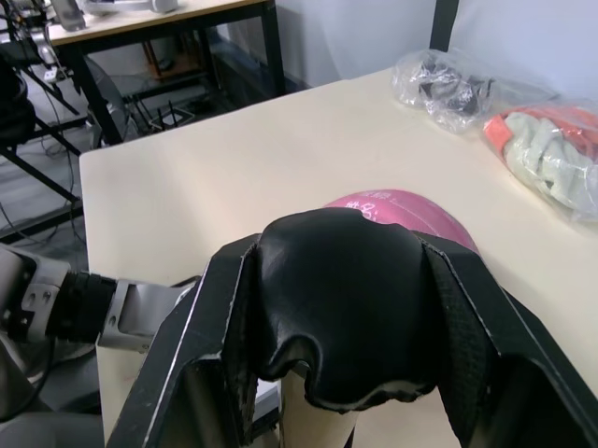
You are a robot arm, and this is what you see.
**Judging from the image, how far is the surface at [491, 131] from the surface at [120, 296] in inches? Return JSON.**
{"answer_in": 24.4}

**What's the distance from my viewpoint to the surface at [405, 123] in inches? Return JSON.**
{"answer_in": 28.7}

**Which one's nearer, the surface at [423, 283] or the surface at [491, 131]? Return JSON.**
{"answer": "surface at [423, 283]"}

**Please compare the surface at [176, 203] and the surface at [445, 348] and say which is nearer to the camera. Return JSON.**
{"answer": "surface at [445, 348]"}

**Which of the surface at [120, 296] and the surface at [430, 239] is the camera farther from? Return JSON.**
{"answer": "surface at [120, 296]"}

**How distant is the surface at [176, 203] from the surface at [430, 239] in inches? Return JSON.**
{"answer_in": 22.5}

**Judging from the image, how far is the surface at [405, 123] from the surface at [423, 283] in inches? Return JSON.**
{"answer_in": 28.1}

